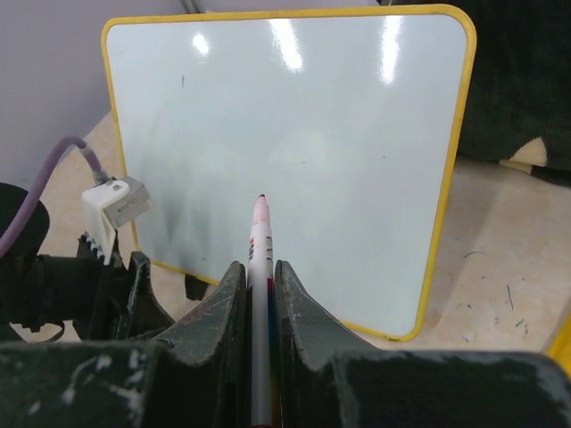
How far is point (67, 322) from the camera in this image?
495 mm

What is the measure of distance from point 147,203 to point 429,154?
9.30 inches

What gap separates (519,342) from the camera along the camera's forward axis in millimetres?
358

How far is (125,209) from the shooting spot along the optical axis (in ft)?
1.057

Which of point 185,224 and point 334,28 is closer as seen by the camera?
point 334,28

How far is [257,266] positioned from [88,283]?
0.240 m

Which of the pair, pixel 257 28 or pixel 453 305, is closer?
pixel 257 28

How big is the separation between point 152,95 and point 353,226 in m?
0.238

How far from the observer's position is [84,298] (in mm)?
320

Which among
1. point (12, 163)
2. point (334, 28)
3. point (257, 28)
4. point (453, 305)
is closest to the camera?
point (334, 28)

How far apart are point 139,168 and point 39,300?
183 mm

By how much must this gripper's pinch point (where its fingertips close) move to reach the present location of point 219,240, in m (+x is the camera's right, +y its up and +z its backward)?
(-0.062, -0.007, -0.265)

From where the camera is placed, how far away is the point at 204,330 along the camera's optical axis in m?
0.083

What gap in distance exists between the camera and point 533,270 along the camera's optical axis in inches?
15.27

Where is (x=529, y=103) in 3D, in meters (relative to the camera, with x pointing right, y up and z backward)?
(0.219, 0.099, -0.350)

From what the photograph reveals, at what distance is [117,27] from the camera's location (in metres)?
0.374

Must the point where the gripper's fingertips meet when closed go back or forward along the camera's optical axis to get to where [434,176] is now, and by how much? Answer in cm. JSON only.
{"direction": "forward", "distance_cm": 14.3}

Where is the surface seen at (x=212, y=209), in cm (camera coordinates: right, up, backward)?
(-7.6, 0.5, -40.2)

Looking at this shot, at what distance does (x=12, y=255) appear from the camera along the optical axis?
24.5 centimetres

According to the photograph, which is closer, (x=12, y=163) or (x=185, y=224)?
(x=185, y=224)

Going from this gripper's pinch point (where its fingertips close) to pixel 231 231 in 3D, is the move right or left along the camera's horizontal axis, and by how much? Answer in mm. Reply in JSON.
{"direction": "left", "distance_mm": 48}

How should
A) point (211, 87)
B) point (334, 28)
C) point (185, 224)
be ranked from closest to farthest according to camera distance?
point (334, 28) → point (211, 87) → point (185, 224)

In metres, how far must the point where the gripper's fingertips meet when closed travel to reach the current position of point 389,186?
0.190

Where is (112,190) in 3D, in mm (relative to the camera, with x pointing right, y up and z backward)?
(-147, 20, -322)

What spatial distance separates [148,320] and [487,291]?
1.092 feet

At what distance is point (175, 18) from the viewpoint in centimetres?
34.4

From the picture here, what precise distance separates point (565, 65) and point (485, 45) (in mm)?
64
